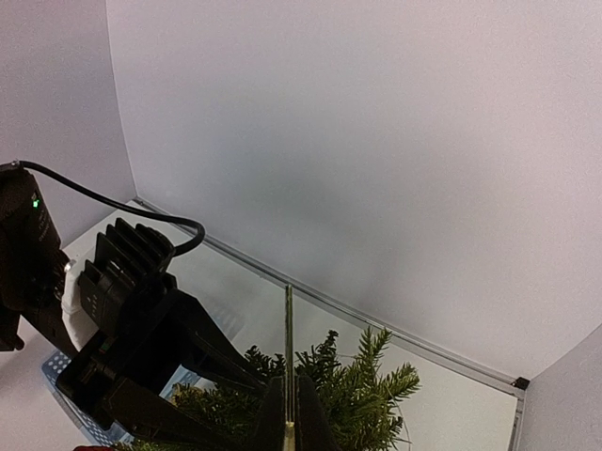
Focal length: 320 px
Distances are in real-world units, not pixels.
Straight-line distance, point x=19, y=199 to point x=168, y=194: 70 centimeters.
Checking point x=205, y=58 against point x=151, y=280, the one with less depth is point x=151, y=280.
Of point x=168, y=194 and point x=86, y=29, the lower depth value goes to point x=86, y=29.
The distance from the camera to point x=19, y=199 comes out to 13 centimeters.
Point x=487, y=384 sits 54 centimeters from the camera.
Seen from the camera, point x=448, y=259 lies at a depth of 49 centimeters.
